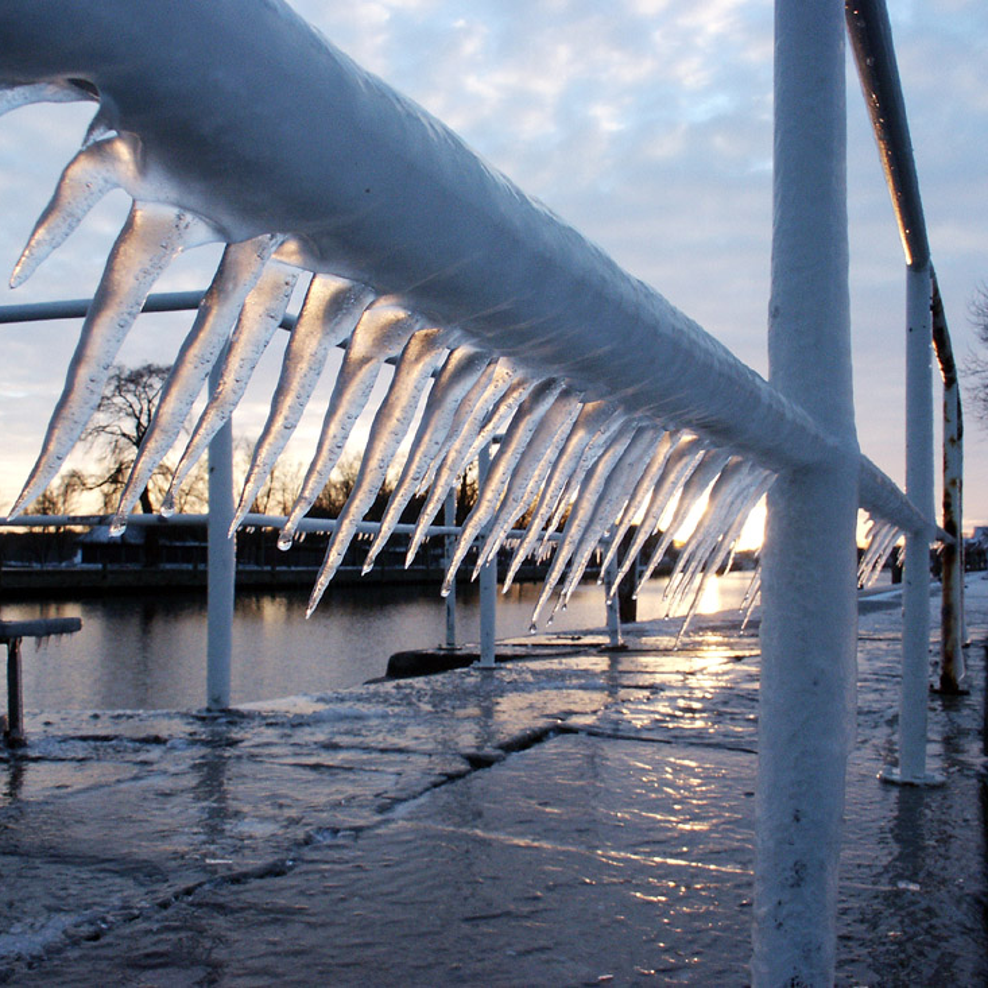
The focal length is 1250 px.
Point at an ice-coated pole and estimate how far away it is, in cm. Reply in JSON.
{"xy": [220, 564], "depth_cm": 299.3}
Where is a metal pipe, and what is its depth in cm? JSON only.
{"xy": [917, 541], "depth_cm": 233.4}
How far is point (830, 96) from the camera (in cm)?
144.9
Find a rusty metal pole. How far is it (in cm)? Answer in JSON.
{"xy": [948, 499], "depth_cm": 371.9}
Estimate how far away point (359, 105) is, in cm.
100.7
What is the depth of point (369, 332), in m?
1.094
